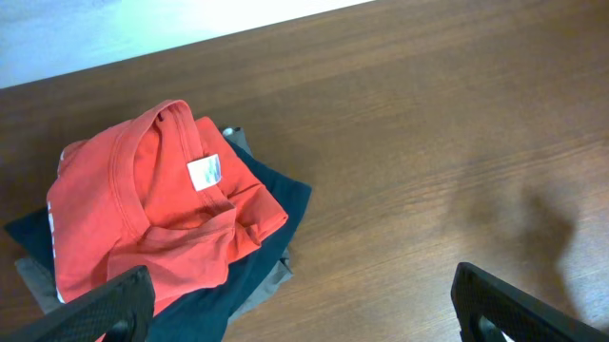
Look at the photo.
Query: Along the tool's pointing axis, how far past the tip is the orange-red T-shirt at pixel x=133, y=218?
A. 115 mm B. 198 mm
Result: B.
Query: How far the fingers are from the grey garment at pixel x=276, y=278?
A. 227 mm B. 555 mm C. 355 mm
Result: C.
Query: How far should I advance the hand so its fingertips are level with the white neck tag at pixel x=206, y=173?
A. 451 mm B. 251 mm
Result: B.
Query: What lateral correction lines the TCP up with the orange-red T-shirt at pixel x=133, y=218?
A. right: 181 mm B. left: 181 mm
Result: B.
